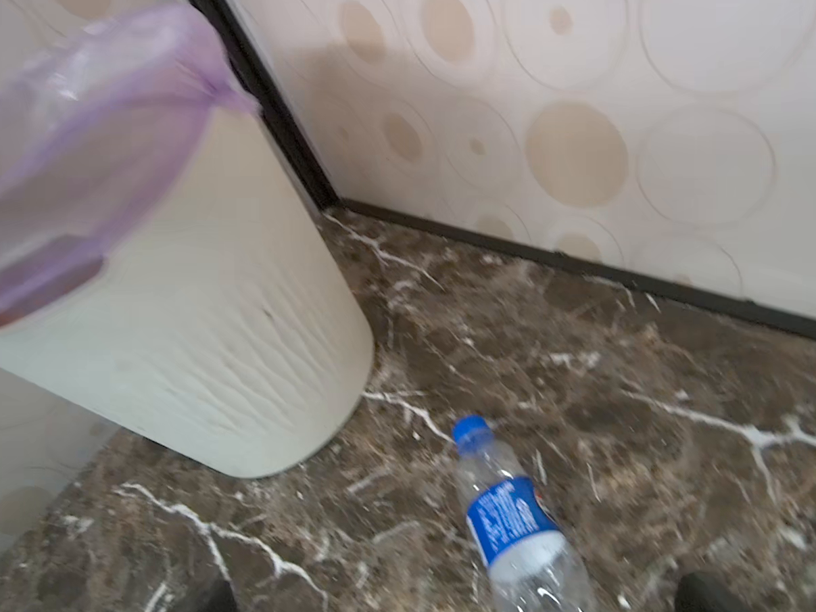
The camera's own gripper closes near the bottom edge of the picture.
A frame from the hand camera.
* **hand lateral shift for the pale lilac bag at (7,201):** Left by 20.7 centimetres.
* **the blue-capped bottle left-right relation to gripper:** Right.
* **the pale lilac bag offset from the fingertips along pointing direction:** 15.7 centimetres.
